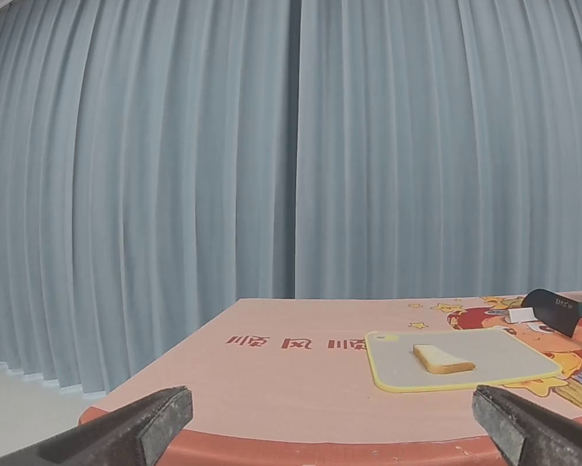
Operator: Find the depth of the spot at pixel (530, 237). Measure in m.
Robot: 1.172 m
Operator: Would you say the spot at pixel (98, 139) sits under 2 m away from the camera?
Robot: Yes
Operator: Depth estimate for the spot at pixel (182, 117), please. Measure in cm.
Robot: 139.9 cm
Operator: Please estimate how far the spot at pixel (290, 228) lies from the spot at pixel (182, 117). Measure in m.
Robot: 0.762 m
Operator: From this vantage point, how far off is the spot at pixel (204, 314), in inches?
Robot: 53.7 in
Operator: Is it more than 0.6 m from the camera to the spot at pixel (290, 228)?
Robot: Yes
